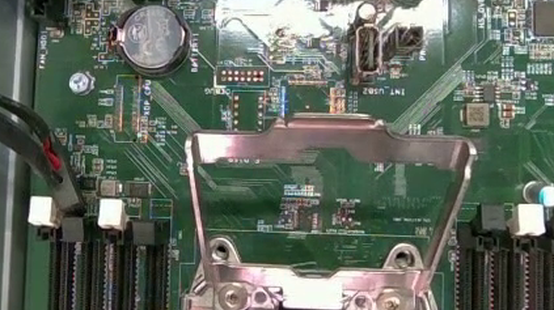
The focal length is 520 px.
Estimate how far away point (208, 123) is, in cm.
16.4
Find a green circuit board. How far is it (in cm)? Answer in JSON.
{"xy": [508, 69], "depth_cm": 15.8}
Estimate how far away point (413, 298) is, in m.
0.15
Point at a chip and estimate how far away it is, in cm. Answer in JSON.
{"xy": [552, 16], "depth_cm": 15.7}
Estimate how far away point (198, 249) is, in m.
0.16
